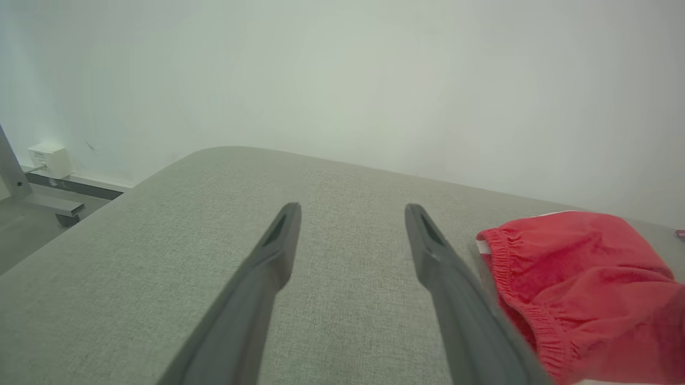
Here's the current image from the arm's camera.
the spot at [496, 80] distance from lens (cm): 55.3
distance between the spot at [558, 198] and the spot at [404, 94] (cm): 48.7
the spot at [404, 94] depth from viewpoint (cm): 58.6
